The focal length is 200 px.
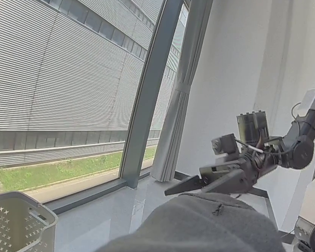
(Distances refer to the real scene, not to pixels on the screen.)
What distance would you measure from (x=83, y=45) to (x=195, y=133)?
147.0 cm

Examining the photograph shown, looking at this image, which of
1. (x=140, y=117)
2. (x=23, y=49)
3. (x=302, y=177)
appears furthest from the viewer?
(x=140, y=117)

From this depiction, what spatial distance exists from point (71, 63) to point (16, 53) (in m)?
0.34

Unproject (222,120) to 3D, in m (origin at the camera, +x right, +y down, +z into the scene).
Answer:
(0.682, -0.056, 2.031)

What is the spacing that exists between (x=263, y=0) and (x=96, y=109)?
2.19 metres

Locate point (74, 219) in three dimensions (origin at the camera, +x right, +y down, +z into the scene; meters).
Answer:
(-0.510, 0.565, 1.119)

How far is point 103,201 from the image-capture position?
1428 mm

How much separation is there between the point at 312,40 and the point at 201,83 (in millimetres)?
1251

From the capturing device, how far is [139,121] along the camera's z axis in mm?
1744

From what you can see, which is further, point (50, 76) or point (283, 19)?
point (283, 19)

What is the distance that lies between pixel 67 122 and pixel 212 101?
1.49m

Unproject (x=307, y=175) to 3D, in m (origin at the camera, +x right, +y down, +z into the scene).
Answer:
(1.031, 0.374, 1.125)

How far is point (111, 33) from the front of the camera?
1275mm

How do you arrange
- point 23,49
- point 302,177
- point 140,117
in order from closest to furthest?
1. point 23,49
2. point 302,177
3. point 140,117

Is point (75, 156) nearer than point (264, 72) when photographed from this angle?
Yes

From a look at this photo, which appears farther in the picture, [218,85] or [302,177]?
[218,85]

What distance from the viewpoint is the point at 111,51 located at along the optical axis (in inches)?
51.85

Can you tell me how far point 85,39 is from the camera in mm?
1094

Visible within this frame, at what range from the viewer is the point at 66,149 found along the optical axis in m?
1.18

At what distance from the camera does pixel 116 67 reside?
141.8 cm

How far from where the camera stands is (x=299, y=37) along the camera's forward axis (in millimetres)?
1847

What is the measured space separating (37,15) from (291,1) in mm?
2749

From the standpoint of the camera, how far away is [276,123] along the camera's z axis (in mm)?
1977
